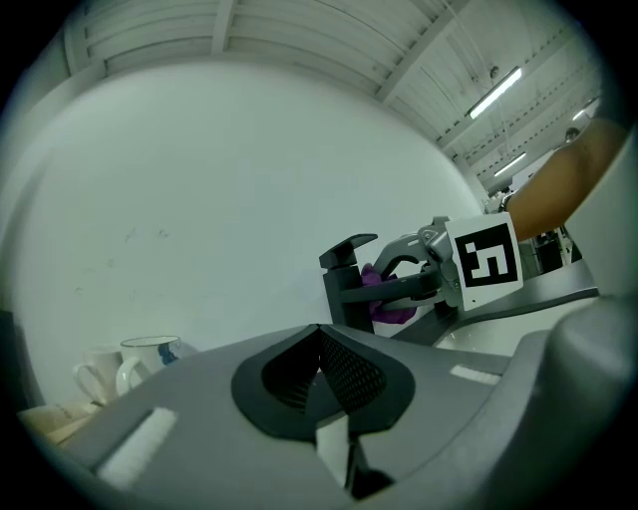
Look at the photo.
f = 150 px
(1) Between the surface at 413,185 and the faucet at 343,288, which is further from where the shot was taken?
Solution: Probably the surface at 413,185.
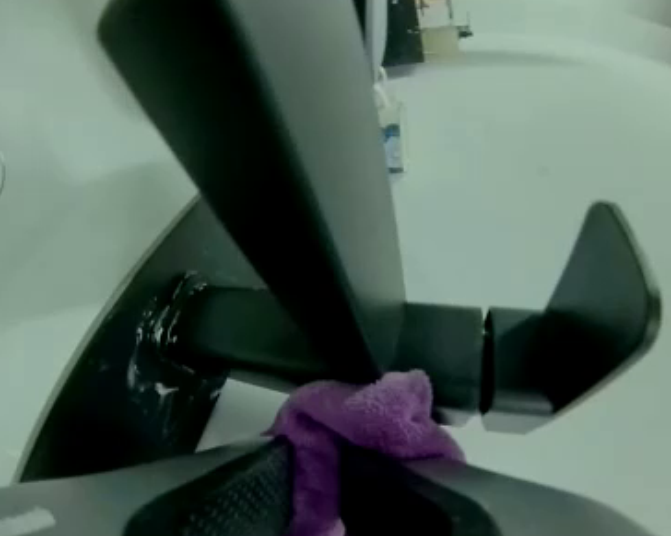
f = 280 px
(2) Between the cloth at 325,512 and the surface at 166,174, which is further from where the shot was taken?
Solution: Probably the surface at 166,174.
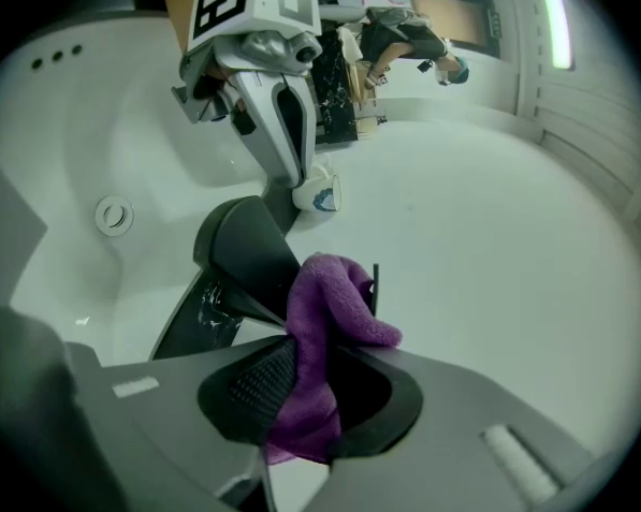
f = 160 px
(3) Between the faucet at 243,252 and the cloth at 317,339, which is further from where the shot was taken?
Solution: Probably the cloth.
